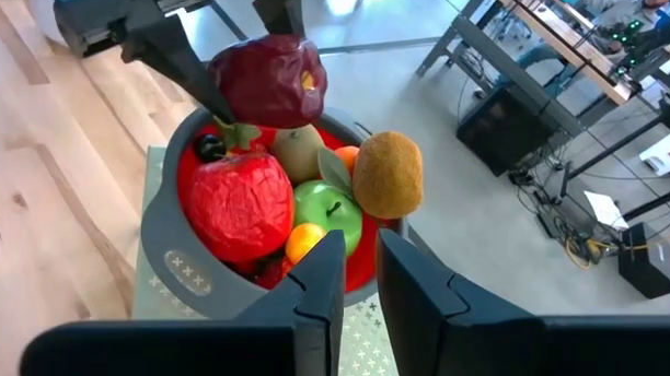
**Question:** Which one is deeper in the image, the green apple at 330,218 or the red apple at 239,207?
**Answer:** The green apple.

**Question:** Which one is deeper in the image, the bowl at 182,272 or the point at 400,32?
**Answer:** The point at 400,32.

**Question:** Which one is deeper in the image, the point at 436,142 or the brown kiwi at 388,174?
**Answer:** The point at 436,142.

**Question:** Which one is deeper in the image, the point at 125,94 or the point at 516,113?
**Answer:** The point at 516,113.

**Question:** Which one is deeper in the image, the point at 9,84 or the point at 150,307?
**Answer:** The point at 9,84.

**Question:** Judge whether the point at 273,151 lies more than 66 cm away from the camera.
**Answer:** Nope.

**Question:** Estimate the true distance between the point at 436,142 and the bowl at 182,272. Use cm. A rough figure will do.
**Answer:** 244 cm.

